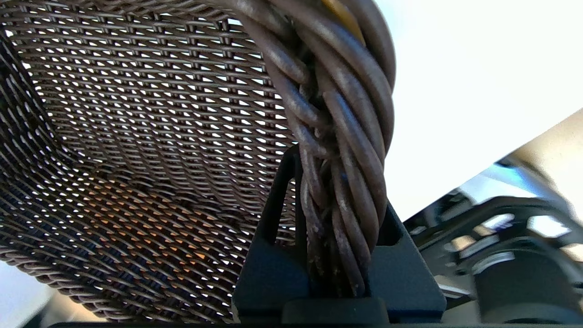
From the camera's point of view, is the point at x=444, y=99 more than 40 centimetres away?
No
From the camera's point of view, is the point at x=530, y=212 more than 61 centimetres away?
No
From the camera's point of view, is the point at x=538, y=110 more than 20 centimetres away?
Yes
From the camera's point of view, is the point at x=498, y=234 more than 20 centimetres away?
Yes
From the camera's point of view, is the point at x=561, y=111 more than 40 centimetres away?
No
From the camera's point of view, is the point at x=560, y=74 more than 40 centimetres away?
No
